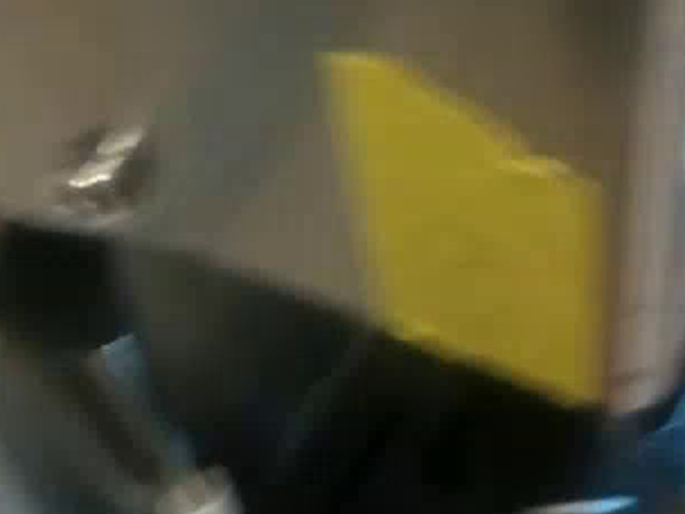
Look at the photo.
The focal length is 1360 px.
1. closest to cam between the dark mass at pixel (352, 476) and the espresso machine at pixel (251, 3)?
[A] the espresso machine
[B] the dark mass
[A] the espresso machine
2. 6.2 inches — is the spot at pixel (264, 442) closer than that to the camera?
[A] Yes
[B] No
[B] No
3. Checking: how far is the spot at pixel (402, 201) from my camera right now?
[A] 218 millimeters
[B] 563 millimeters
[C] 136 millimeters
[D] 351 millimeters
[C] 136 millimeters
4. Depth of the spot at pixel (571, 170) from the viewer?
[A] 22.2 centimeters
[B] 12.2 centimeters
[B] 12.2 centimeters
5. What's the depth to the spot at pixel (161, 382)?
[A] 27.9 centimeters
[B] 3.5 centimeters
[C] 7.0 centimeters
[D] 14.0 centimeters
[A] 27.9 centimeters
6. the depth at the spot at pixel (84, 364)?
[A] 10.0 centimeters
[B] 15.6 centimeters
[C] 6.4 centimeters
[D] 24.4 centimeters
[D] 24.4 centimeters
